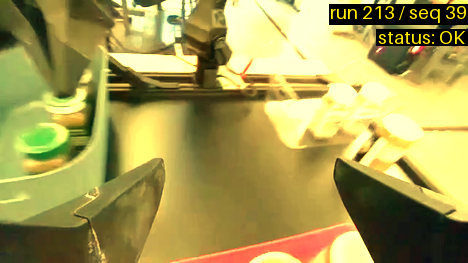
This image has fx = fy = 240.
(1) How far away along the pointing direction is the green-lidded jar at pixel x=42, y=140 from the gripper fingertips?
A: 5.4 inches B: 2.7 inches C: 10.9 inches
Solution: A
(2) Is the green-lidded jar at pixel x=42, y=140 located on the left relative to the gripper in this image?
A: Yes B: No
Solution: A
